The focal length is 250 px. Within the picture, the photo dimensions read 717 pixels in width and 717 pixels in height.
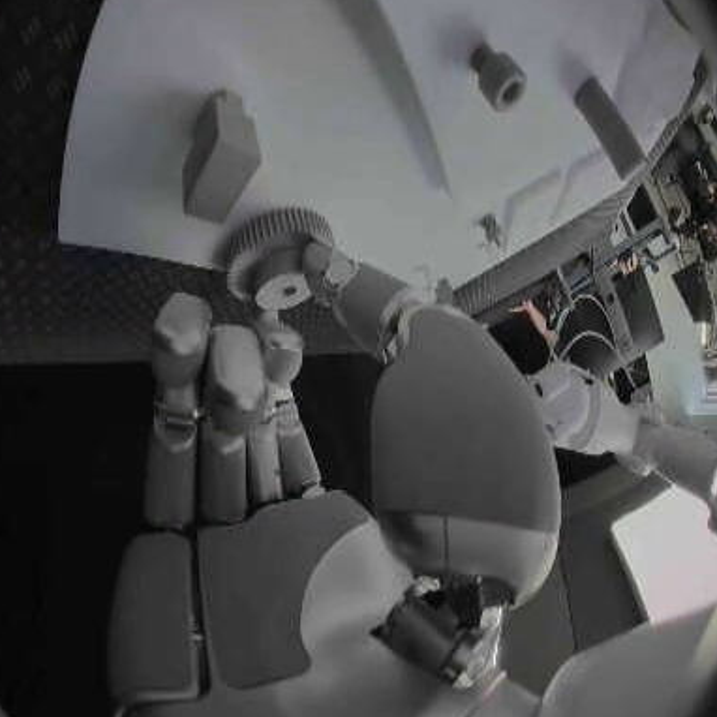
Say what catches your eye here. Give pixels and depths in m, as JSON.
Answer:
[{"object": "small gear", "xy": [271, 258], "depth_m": 0.113}]

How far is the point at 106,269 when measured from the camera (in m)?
0.077

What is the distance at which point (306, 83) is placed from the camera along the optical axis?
0.188 ft

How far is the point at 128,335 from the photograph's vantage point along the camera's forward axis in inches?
5.01

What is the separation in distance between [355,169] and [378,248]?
0.072 m

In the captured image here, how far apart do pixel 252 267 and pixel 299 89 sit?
2.89 inches

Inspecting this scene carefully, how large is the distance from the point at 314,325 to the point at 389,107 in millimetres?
204

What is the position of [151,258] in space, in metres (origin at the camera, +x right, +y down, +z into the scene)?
(-0.098, -0.039, 0.090)

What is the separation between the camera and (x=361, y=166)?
0.097 m

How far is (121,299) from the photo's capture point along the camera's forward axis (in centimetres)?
9.8

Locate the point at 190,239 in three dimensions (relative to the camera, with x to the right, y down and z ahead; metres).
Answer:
(-0.073, -0.042, 0.090)

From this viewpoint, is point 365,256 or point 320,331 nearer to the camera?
point 365,256

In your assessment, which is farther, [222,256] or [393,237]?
[393,237]

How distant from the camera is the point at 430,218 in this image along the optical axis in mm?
157

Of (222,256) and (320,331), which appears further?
(320,331)

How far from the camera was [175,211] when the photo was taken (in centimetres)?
7.3

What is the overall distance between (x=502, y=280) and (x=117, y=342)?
0.558 meters

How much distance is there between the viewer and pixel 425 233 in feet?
0.566
